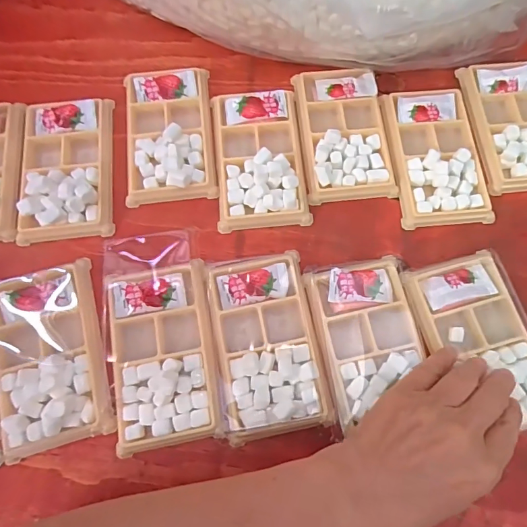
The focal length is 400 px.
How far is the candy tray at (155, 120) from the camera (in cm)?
36.4
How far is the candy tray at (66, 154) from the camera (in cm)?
35.7
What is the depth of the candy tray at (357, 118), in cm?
37.1
